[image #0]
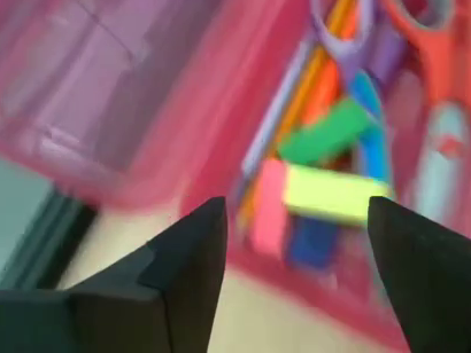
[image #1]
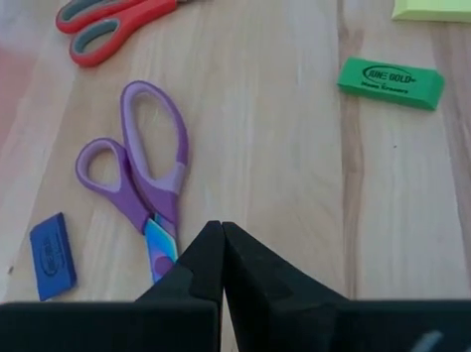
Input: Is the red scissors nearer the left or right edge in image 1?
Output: left
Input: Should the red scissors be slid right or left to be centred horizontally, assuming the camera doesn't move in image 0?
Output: left
